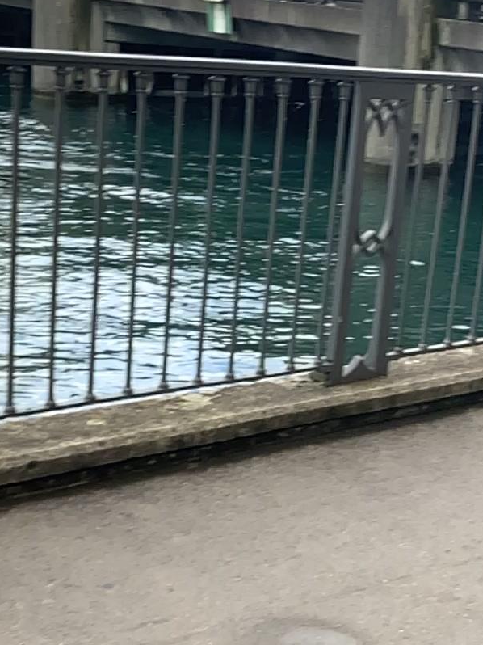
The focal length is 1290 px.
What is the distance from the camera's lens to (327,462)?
3875 mm

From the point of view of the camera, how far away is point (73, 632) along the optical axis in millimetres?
2759

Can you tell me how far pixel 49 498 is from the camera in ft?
11.3

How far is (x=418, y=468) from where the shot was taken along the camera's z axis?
3.87m

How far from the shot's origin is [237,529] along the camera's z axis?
334cm
